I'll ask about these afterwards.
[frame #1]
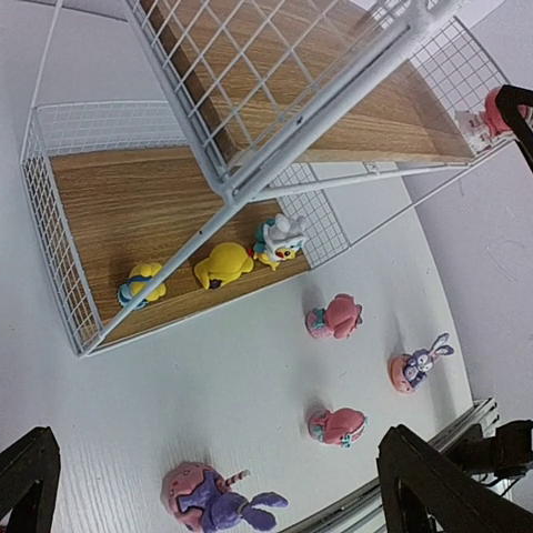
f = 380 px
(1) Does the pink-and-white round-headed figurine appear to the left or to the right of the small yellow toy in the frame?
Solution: right
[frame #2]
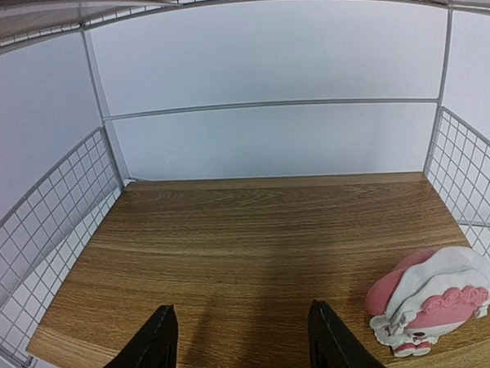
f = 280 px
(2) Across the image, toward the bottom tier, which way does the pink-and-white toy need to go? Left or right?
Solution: left
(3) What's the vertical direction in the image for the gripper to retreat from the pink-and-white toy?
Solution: down
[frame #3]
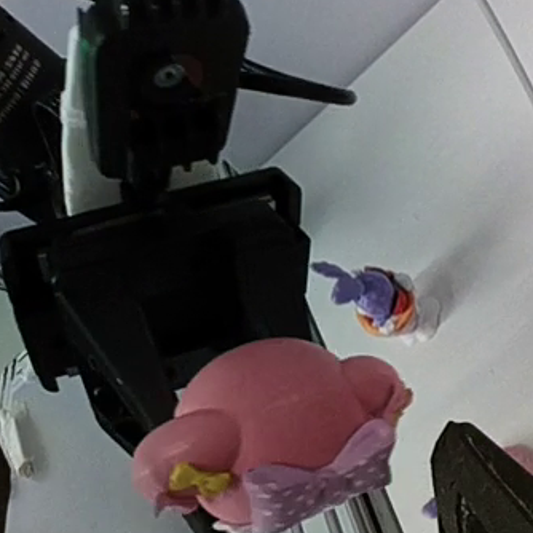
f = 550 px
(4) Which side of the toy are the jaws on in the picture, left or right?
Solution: left
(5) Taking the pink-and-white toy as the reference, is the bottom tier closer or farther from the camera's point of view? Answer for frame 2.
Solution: farther
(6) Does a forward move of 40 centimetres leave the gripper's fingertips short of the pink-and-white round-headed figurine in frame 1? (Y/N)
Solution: N.
